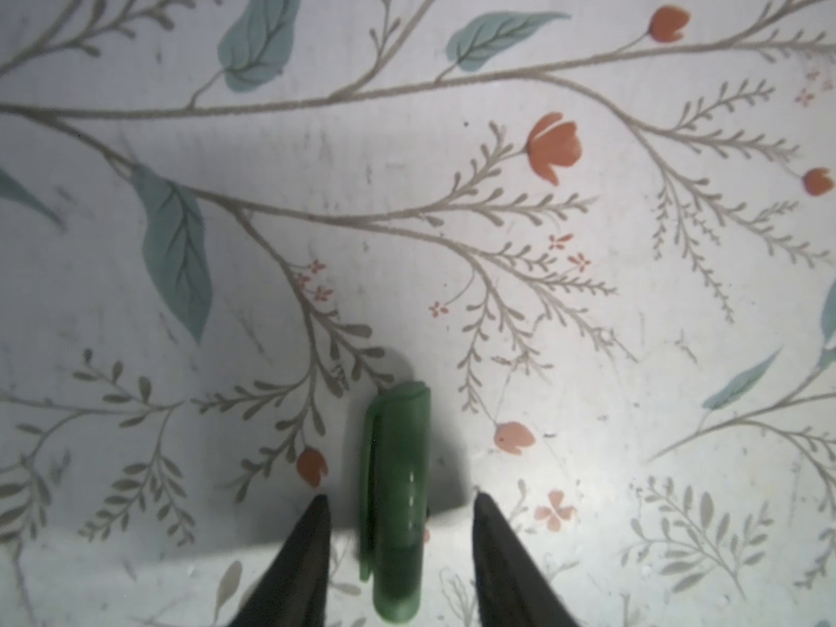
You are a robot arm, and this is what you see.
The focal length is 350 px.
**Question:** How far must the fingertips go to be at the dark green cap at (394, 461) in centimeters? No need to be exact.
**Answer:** 2 centimetres

